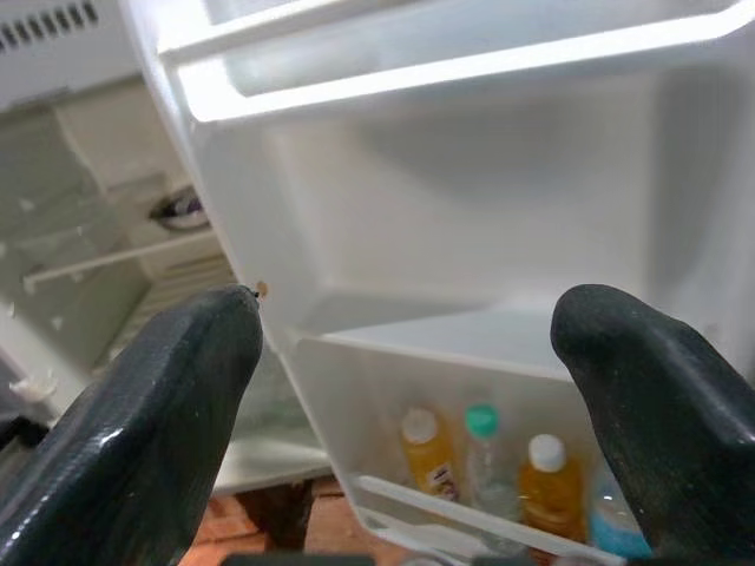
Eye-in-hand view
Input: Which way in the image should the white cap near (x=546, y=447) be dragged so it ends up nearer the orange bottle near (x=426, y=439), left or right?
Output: left
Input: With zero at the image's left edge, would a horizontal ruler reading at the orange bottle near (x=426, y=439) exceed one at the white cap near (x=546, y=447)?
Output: no
